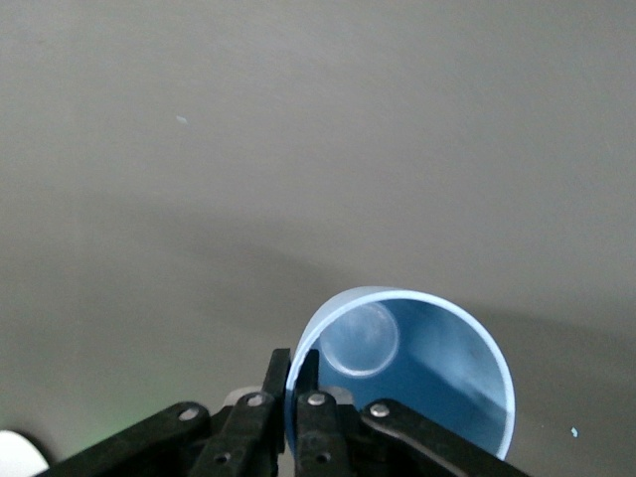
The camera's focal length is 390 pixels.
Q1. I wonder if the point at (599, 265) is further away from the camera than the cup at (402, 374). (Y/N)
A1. Y

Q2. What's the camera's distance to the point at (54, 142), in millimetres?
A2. 418 mm

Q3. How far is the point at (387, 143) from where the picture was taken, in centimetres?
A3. 30.0 cm

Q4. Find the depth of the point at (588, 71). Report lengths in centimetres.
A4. 24.8 cm

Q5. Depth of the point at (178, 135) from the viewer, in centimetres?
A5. 36.2 cm

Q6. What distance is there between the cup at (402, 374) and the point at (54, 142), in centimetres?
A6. 43.8 cm

